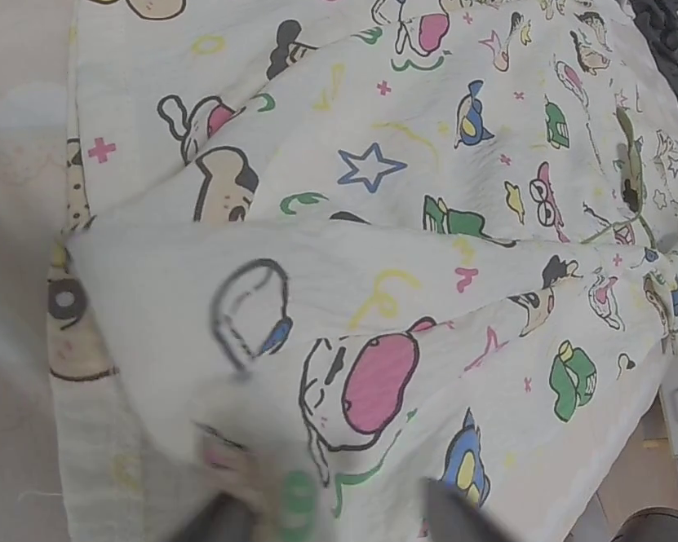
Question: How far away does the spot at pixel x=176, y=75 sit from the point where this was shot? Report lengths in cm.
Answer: Roughly 12.5 centimetres.

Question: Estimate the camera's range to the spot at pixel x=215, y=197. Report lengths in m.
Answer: The spot at pixel x=215, y=197 sits about 0.118 metres away.

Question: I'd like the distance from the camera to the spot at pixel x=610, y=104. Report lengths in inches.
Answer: 14.6 inches, roughly.

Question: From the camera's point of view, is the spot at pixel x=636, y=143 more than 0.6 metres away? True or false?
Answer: false

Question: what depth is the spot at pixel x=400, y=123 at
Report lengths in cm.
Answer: The depth is 17.5 centimetres.

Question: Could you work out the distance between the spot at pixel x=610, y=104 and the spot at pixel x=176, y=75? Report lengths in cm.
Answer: Around 42.4 centimetres, point to point.

